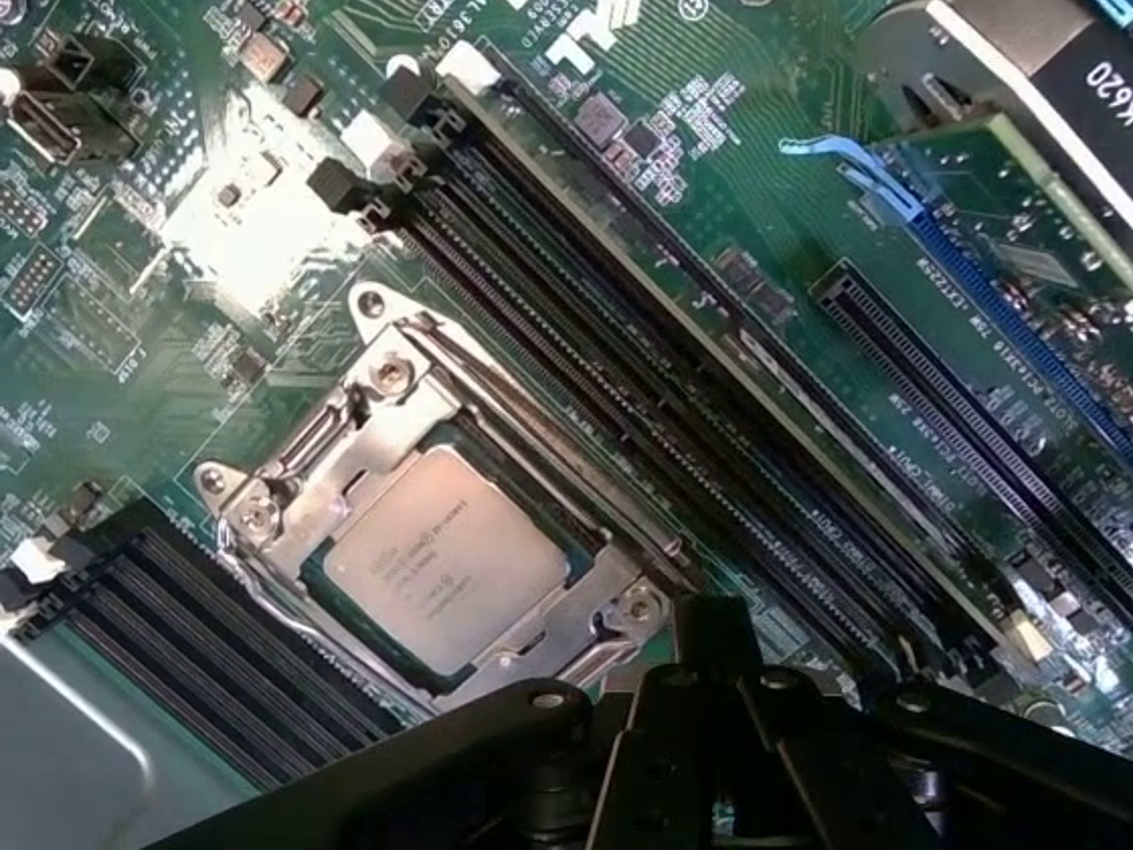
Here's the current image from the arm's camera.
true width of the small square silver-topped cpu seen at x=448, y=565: 3.8 centimeters
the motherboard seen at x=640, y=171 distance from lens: 14.7 centimeters
